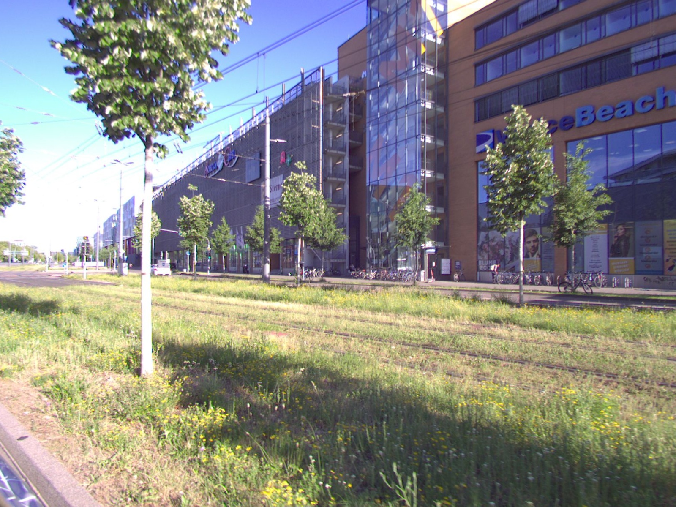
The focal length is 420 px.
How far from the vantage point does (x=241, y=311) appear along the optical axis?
14.2 m

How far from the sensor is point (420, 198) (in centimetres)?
3007

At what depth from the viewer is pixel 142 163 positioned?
4871 millimetres

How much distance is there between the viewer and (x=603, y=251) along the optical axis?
29.7 meters

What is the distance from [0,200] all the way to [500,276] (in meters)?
31.3

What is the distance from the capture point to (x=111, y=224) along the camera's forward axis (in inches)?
1768

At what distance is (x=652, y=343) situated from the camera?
8.42m

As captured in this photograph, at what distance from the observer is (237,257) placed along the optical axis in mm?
70175

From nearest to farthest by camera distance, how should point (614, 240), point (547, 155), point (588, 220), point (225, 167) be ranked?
point (547, 155) < point (588, 220) < point (614, 240) < point (225, 167)

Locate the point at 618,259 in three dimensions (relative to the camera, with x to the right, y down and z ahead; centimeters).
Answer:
(1900, 39, 2906)

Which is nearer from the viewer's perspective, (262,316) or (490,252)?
(262,316)

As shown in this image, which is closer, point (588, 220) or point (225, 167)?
point (588, 220)

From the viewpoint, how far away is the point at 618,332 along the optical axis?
31.5 ft

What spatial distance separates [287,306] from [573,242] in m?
17.0

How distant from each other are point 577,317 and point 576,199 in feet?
44.4

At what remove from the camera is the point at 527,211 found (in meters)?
13.5

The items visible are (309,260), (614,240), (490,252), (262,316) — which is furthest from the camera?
(309,260)

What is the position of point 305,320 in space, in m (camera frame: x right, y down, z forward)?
(-0.92, 1.84, 11.81)

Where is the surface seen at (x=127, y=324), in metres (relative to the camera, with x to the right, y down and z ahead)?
(-4.94, 1.62, 9.76)

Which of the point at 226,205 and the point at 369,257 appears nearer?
the point at 369,257

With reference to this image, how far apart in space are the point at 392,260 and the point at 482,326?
3210 cm

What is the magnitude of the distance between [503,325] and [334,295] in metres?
7.61

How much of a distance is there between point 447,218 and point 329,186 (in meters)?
15.8
